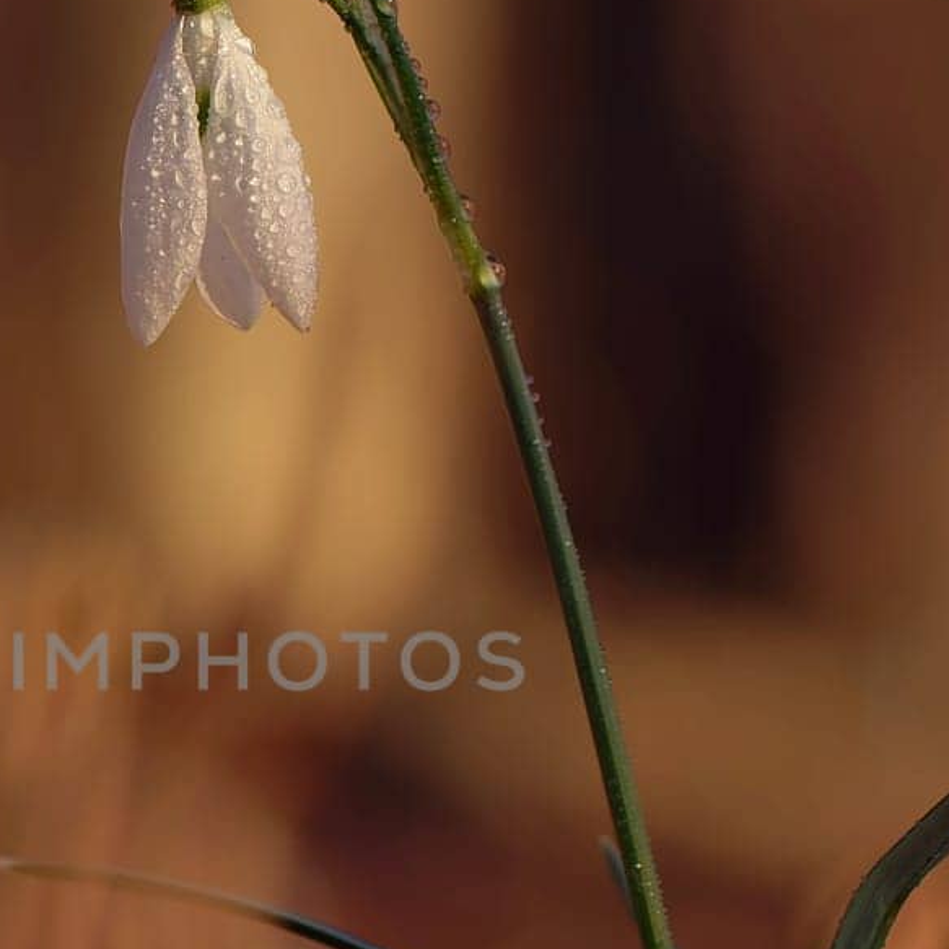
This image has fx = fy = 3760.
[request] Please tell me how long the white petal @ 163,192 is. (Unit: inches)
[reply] 0.9
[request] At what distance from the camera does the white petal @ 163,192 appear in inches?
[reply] 10.5
